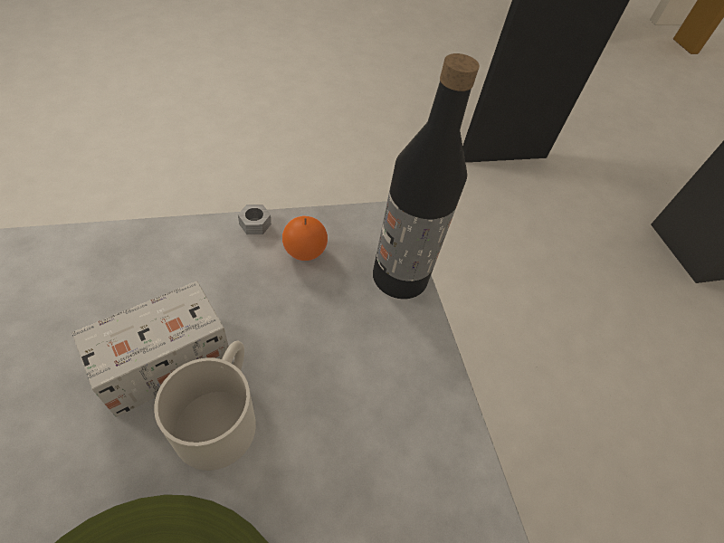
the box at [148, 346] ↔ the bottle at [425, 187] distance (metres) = 0.31
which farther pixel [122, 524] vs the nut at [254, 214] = nut at [254, 214]
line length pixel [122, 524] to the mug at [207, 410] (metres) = 0.12
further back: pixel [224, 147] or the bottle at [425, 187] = pixel [224, 147]
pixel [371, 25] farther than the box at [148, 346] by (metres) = 1.92
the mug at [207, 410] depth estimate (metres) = 0.49
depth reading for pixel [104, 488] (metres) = 0.44
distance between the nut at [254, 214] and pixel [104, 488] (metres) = 0.37
